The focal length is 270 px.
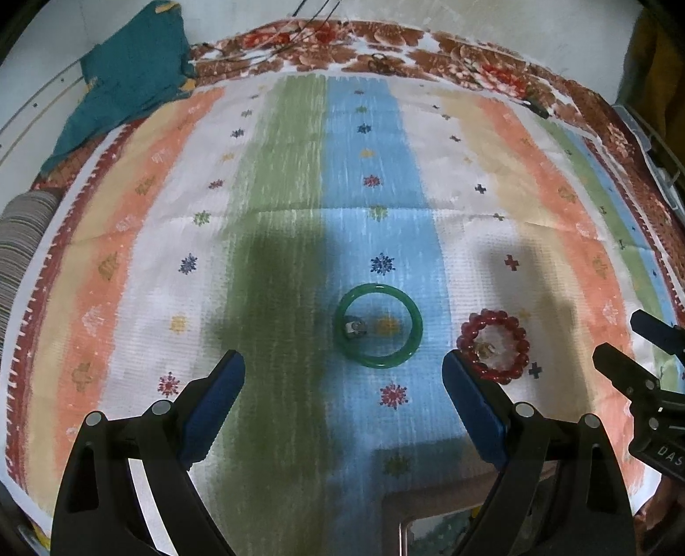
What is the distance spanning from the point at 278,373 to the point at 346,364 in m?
0.05

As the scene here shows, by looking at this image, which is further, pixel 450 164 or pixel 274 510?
pixel 450 164

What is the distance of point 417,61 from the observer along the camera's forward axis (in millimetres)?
502

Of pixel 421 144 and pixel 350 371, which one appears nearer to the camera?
pixel 350 371

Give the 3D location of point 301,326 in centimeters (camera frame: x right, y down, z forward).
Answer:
(-3.3, 3.9, 21.5)

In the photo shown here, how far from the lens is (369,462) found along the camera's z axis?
0.544ft

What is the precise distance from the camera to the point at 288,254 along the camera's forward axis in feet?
0.81

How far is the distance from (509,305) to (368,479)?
0.660ft

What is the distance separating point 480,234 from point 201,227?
297 mm

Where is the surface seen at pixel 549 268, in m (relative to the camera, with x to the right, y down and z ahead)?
(0.240, -0.012, 0.248)

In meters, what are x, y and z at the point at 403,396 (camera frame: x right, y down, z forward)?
(0.047, 0.092, 0.192)

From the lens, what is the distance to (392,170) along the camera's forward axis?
0.31 m

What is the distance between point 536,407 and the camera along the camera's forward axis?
18.1 centimetres

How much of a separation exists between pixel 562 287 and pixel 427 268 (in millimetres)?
176

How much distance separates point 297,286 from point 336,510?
0.19 m

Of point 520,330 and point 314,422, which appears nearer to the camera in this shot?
point 314,422

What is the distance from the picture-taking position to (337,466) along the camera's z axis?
163 millimetres

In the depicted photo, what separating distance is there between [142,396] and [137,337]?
0.187 ft

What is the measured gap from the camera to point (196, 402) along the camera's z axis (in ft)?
0.24

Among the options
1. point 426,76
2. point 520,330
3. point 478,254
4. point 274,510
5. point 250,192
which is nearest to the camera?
point 274,510

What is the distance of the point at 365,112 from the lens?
37.3 centimetres

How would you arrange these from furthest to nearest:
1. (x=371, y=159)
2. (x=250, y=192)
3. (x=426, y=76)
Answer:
(x=426, y=76)
(x=371, y=159)
(x=250, y=192)

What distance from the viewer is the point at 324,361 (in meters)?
0.20
